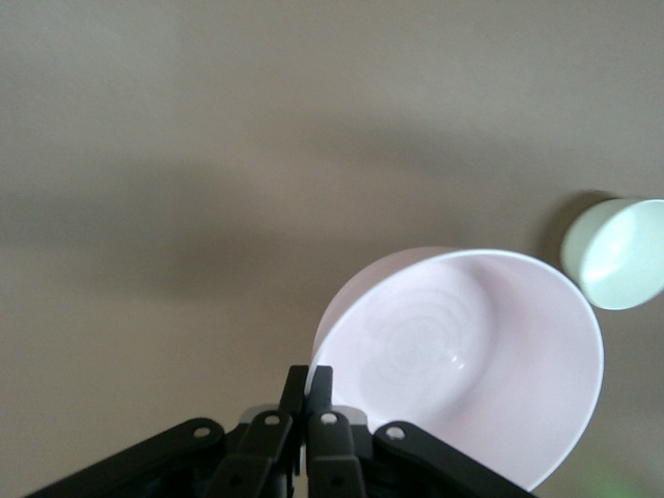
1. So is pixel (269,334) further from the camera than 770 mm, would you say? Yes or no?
No
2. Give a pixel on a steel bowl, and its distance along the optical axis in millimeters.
No steel bowl visible
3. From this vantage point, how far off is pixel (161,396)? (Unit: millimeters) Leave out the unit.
396
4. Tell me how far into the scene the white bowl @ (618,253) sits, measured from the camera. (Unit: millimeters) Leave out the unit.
424
